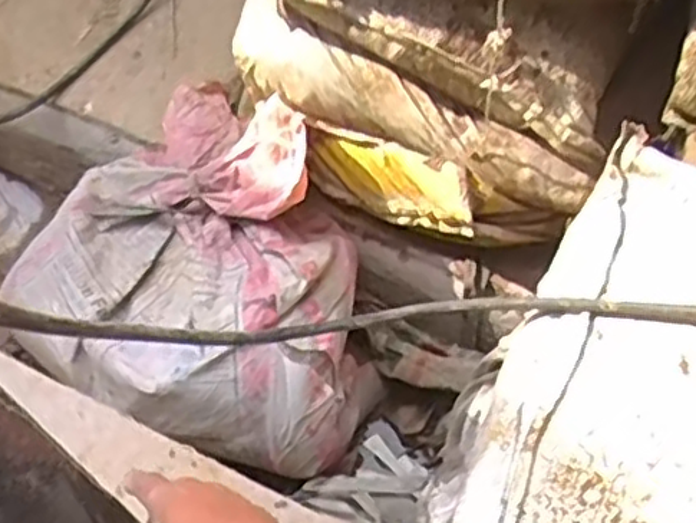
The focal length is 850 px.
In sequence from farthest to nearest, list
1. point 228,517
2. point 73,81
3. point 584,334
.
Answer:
point 73,81
point 584,334
point 228,517

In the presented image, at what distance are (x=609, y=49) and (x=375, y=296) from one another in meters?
0.392

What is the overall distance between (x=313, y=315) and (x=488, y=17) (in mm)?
314

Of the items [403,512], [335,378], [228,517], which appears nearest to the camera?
[228,517]

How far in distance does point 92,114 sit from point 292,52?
31.0cm

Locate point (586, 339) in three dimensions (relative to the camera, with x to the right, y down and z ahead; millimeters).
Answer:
(169, 56, 608)

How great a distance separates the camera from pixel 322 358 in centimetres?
80.2

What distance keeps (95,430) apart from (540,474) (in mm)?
402

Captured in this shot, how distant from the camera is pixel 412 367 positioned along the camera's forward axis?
90.6 centimetres

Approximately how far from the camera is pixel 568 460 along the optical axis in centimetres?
55.4

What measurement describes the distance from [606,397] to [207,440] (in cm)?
41.4

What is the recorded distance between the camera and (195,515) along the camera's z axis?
45.5 centimetres

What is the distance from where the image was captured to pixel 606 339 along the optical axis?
60.4 cm

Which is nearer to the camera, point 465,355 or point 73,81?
point 465,355

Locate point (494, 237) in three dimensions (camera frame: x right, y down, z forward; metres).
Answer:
(0.138, -0.022, 0.808)

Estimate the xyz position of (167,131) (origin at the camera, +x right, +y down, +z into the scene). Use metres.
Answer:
(-0.206, -0.148, 0.967)

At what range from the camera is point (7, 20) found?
107.3 cm

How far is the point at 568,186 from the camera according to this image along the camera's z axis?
75.8 centimetres

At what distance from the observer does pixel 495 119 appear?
2.444 ft

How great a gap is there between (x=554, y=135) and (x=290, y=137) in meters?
0.258

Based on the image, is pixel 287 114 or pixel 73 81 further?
pixel 73 81

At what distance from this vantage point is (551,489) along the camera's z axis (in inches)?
21.68
